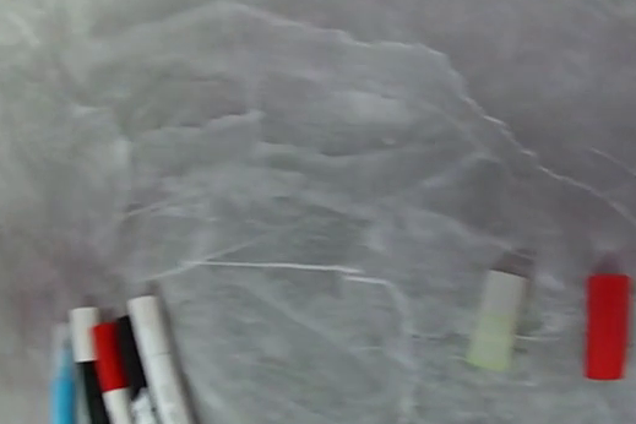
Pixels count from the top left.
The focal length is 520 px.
Q1. If the white cap @ x=496, y=320 were pushed to the left in the image, would it end up nearer the photo's centre?
A1. Yes.

Q2. If the image were cropped to keep only x >= width / 2, would the white cap @ x=496, y=320 be cut out?
A2. No.

